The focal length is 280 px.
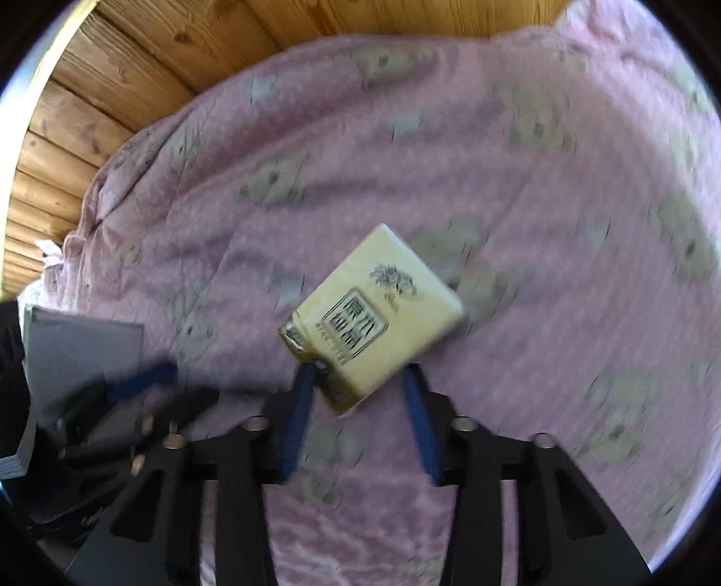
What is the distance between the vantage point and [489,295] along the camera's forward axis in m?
0.122

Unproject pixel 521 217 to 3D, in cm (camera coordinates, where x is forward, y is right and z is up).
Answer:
(12.1, 8.5, 4.2)

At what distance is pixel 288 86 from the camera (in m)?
0.149

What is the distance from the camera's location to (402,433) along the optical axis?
123mm

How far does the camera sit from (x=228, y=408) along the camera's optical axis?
158 millimetres

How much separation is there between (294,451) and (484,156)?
0.166m

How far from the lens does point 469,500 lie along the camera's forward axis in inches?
1.84

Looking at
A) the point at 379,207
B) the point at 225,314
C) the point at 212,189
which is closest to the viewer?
the point at 379,207

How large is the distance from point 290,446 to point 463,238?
11.8cm

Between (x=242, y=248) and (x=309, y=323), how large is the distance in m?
0.083

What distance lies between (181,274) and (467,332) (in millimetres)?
204

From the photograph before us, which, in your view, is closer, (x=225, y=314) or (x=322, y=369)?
(x=322, y=369)

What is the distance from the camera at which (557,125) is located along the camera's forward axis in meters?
0.116

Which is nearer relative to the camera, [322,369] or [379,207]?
[322,369]

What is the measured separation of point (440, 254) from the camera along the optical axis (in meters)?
0.132

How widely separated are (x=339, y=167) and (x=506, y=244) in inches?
4.12

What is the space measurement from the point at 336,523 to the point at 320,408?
0.245 feet

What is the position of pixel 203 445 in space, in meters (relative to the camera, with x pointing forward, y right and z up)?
(0.067, -0.047, -0.045)

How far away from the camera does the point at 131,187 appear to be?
225 mm

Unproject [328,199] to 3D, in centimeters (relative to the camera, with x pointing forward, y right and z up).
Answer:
(15.5, -1.7, 5.8)

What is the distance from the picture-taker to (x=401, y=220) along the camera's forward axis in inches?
5.55

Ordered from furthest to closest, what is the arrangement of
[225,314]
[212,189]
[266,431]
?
[212,189]
[225,314]
[266,431]

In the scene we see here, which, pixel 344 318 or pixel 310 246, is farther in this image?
pixel 310 246
